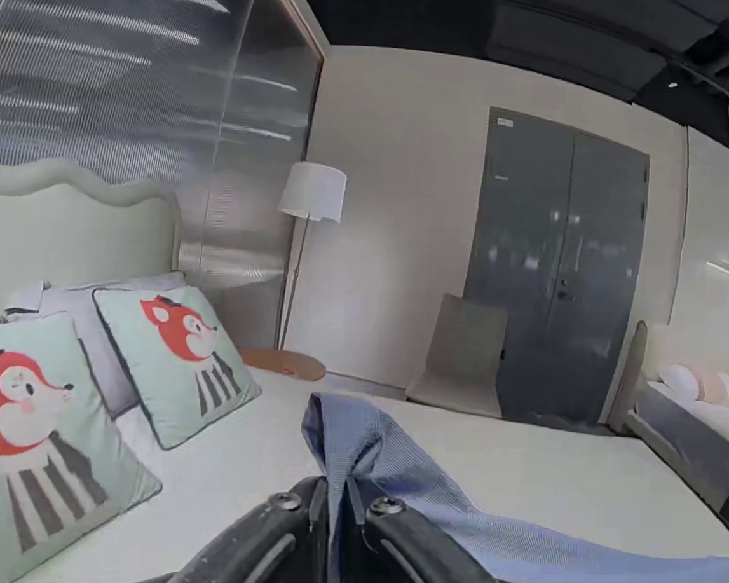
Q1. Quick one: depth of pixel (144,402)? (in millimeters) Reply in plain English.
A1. The depth of pixel (144,402) is 674 mm.

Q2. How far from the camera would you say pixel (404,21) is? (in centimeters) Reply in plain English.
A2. Pixel (404,21) appears at a camera distance of 255.6 cm.

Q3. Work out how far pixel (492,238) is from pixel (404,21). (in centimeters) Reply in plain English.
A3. The Euclidean distance from pixel (492,238) to pixel (404,21) measures 200.6 cm.

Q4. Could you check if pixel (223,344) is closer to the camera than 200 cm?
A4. yes

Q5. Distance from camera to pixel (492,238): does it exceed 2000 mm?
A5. yes

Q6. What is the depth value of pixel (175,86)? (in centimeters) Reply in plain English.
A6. Relative to the camera, pixel (175,86) sits at a depth of 117.7 cm.

